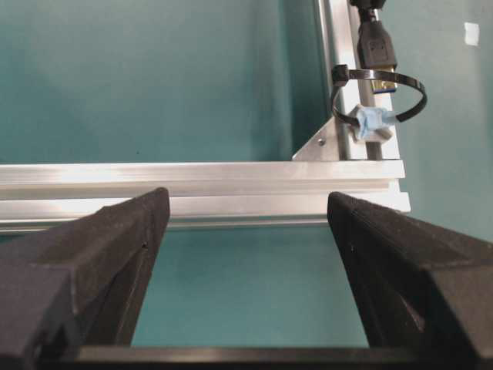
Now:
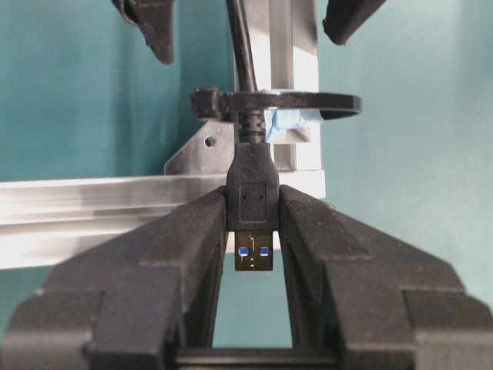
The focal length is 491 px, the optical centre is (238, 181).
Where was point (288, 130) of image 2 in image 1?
[375, 131]
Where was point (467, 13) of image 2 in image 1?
[484, 74]
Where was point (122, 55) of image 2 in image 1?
[254, 101]
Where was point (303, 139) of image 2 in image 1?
[385, 137]
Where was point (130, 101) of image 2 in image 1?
[260, 129]
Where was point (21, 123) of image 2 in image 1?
[189, 143]
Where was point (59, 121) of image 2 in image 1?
[214, 141]
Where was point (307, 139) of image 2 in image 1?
[388, 138]
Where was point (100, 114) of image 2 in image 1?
[241, 137]
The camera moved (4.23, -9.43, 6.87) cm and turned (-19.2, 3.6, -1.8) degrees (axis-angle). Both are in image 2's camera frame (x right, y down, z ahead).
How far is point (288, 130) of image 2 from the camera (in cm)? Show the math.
Match in image 1: (375, 131)
Lens distortion: small
With the camera's turn undone = (375, 131) rotated by (19.2, -3.6, 1.8) degrees = (358, -41)
Shift in y = -41 - 130 = -171 px
Pixels from centre = -41 - 181 = -222 px
Depth = (focal length * move down - pixels from centre * move ahead) / shift = (491 * (-9.43) - (-222) * 6.87) / (-171) = (-4630.13 - (-1525.14)) / (-171) = -3104.99 / (-171) = 18.2 cm
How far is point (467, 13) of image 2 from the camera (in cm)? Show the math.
Match in image 1: (484, 74)
Lens distortion: small
With the camera's turn undone = (484, 74) rotated by (19.2, -3.6, 1.8) degrees = (484, -104)
Shift in y = -104 - 13 = -117 px
Pixels from centre = -104 - 181 = -285 px
Depth = (focal length * move down - pixels from centre * move ahead) / shift = (491 * (-9.43) - (-285) * 6.87) / (-117) = (-4630.13 - (-1957.95)) / (-117) = -2672.18 / (-117) = 22.8 cm
